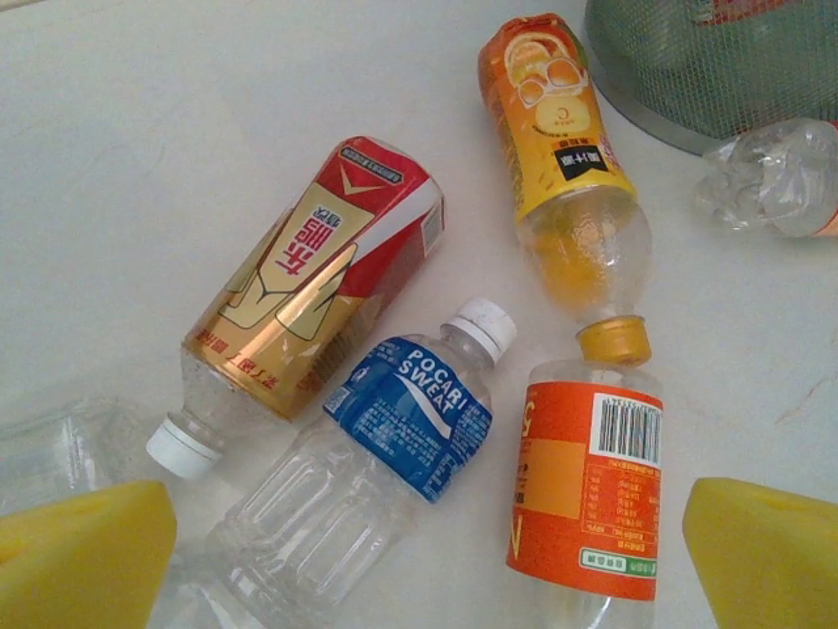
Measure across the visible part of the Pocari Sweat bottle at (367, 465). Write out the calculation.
Physical span ≈ 15.8 cm
Opposite edges: (245, 605), (503, 311)
Span in pixels = sqrt((503 - 245)^2 + (605 - 311)^2) = 391 px
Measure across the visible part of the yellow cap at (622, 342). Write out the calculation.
Physical span ≈ 2.9 cm
Opposite edges: (583, 352), (646, 336)
Span in pixels = sqrt((646 - 583)^2 + (352 - 336)^2) = 65 px
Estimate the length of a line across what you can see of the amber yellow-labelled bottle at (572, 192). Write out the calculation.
Physical span ≈ 5.5 cm
Opposite edges: (515, 214), (623, 174)
Span in pixels = sqrt((623 - 515)^2 + (214 - 174)^2) = 115 px
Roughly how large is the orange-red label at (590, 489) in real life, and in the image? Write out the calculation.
Physical span ≈ 7.5 cm
Opposite edges: (579, 588), (603, 385)
Span in pixels = sqrt((603 - 579)^2 + (588 - 385)^2) = 204 px
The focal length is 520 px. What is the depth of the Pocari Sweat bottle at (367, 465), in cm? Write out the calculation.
Distance from the camera = focal length * physical span / span in pixels = 520 * 15.8 / 391 = 21.0 cm
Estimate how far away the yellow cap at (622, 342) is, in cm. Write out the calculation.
Distance from the camera = focal length * physical span / span in pixels = 520 * 2.9 / 65 = 23.2 cm
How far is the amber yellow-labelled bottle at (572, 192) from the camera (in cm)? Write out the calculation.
Distance from the camera = focal length * physical span / span in pixels = 520 * 5.5 / 115 = 24.9 cm
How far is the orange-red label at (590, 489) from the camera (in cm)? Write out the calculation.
Distance from the camera = focal length * physical span / span in pixels = 520 * 7.5 / 204 = 19.1 cm
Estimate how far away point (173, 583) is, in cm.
19.4
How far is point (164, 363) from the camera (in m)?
0.289
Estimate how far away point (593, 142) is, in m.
0.257
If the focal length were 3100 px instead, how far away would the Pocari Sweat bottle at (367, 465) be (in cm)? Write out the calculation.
Distance from the camera = focal length * physical span / span in pixels = 3100 * 15.8 / 391 = 125.3 cm
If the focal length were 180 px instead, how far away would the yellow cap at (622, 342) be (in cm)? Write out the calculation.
Distance from the camera = focal length * physical span / span in pixels = 180 * 2.9 / 65 = 8.0 cm
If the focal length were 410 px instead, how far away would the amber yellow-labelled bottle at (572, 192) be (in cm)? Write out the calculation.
Distance from the camera = focal length * physical span / span in pixels = 410 * 5.5 / 115 = 19.6 cm
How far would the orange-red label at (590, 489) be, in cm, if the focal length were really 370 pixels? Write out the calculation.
Distance from the camera = focal length * physical span / span in pixels = 370 * 7.5 / 204 = 13.6 cm
